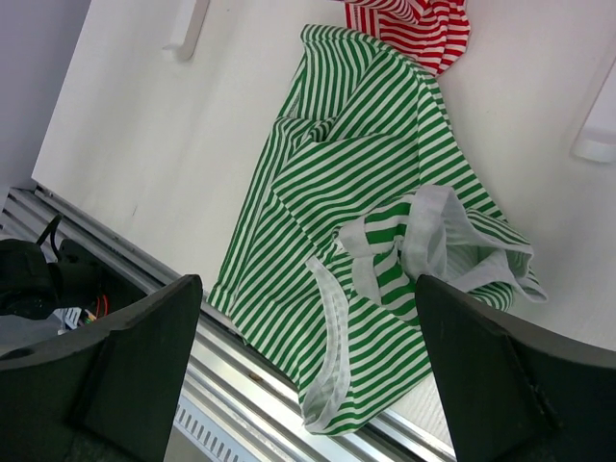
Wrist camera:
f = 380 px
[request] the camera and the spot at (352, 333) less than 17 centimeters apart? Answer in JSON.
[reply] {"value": false}
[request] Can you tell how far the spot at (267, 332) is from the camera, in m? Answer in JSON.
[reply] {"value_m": 0.39}
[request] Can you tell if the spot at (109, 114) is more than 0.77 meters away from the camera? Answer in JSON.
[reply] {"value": false}
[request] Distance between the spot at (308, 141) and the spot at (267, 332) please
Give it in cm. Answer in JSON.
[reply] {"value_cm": 20}
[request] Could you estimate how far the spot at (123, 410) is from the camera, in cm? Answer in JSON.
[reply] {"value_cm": 9}
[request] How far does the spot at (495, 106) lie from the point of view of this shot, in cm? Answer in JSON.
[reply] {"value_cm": 34}
